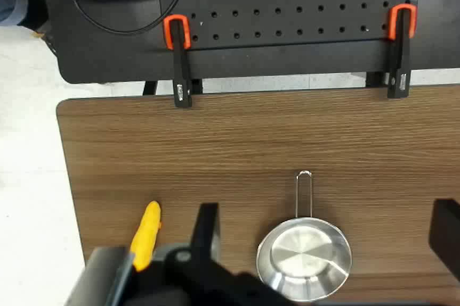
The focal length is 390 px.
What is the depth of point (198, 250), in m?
0.120
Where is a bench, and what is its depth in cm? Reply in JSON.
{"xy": [248, 138], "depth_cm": 52.8}
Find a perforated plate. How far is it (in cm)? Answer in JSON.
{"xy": [289, 22], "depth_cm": 46.7}
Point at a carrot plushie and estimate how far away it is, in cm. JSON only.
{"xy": [145, 236], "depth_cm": 51.6}
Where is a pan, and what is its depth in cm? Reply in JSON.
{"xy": [304, 258], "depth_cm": 56.8}
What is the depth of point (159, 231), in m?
0.573
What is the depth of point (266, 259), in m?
0.564
